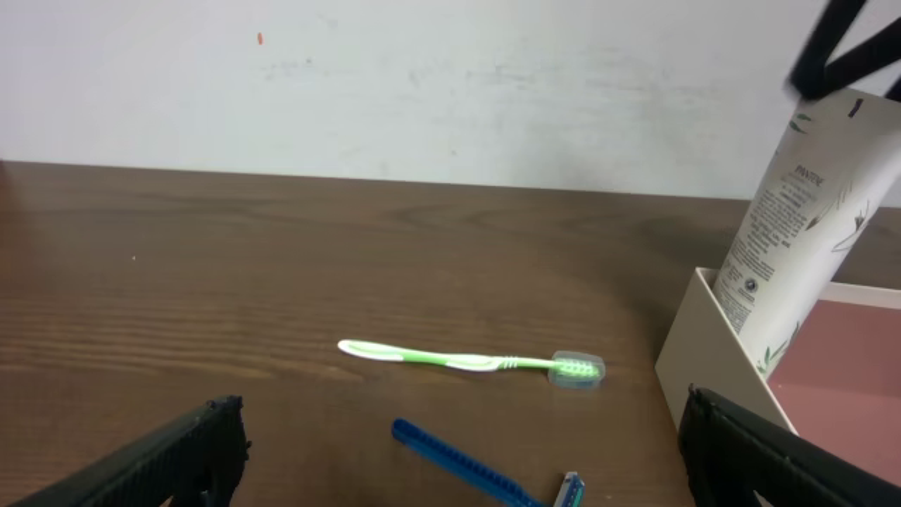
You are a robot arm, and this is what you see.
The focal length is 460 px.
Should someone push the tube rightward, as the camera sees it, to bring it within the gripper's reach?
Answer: No
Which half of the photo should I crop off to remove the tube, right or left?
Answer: Right
